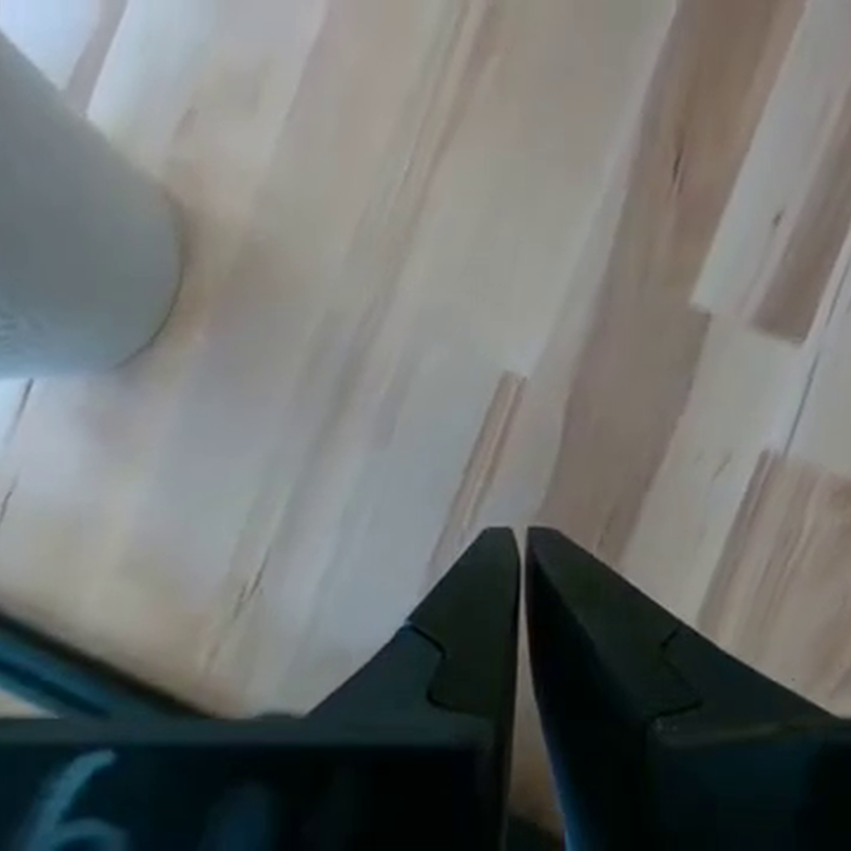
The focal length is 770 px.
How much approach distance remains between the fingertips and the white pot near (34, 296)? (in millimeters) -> about 131 millimeters
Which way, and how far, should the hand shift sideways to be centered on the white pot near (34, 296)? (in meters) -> left by 0.137 meters
